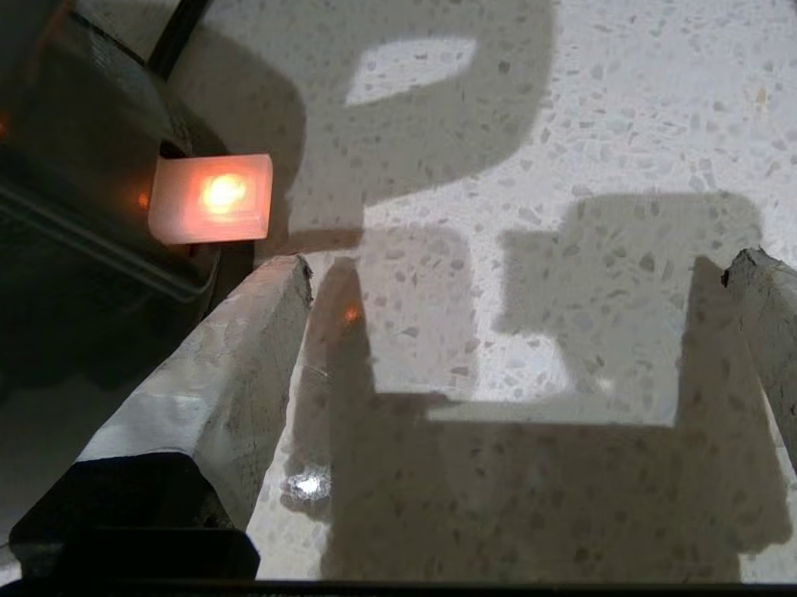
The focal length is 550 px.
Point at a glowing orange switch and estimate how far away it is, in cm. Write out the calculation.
Location: (211, 190)
Edge pixels: (149, 202), (270, 196)
Span in pixels = √((270 − 149)² + (202 − 196)²) = 121 px
Actual span ≈ 2.3 cm
Distance from the camera = focal length × actual span / span in pixels = 550 × 2.3 / 121 = 10.5 cm
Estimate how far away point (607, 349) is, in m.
0.14
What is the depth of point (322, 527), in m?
0.13
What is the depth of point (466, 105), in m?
0.16
